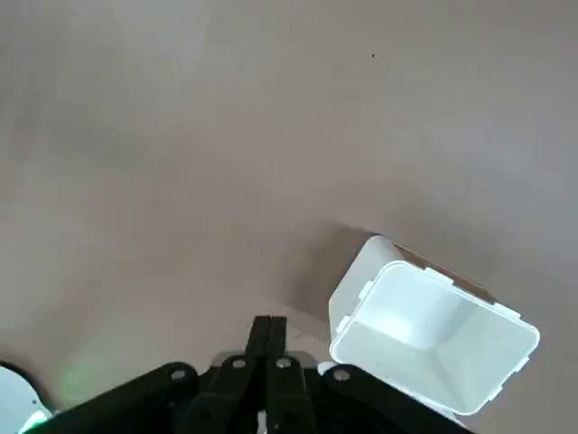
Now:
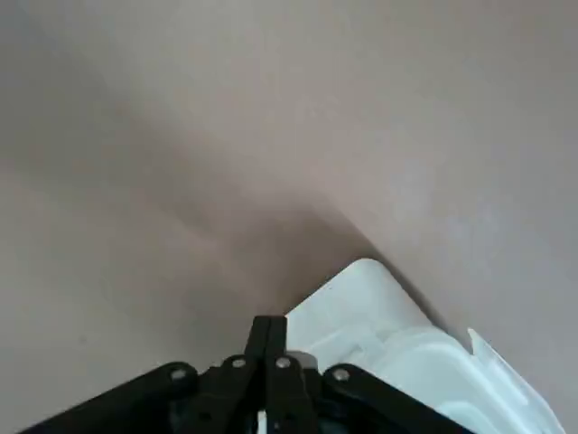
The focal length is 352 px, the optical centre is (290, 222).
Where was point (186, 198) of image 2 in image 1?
[270, 237]
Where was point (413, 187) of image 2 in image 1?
[383, 191]
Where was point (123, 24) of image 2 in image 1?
[218, 170]
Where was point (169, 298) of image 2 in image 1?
[278, 290]
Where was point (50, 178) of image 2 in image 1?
[205, 250]
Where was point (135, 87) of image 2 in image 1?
[231, 195]
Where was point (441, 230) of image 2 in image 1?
[409, 207]
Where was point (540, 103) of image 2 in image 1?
[435, 124]
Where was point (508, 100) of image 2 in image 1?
[416, 130]
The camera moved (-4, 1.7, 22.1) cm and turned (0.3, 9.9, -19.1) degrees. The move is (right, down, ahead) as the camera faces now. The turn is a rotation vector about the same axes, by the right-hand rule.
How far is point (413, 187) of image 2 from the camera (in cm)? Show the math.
Match in image 1: (383, 191)
Lens distortion: small
Without the rotation = (383, 191) rotated by (-0.3, -9.9, 19.1) degrees = (326, 215)
Disparity in x = 326 − 413 = -87 px
Pixels from centre = 326 − 290 = 36 px
Depth = (focal length × move right − pixels from centre × move ahead) / disparity = (352 × (-4) − 36 × 22.1) / (-87) = (-1408 − 795.6) / (-87) = -2203.6 / (-87) = 25.3 cm
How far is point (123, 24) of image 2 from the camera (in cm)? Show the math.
Match in image 1: (218, 170)
Lens distortion: small
Without the rotation = (218, 170) rotated by (-0.3, -9.9, 19.1) degrees = (175, 137)
Disparity in y = 137 − 24 = 113 px
Pixels from centre = 137 − 222 = -85 px
Depth = (focal length × move down − pixels from centre × move ahead) / disparity = (352 × 1.7 − (-85) × 22.1) / 113 = (598.4 − (-1878.5)) / 113 = 2476.9 / 113 = 21.9 cm
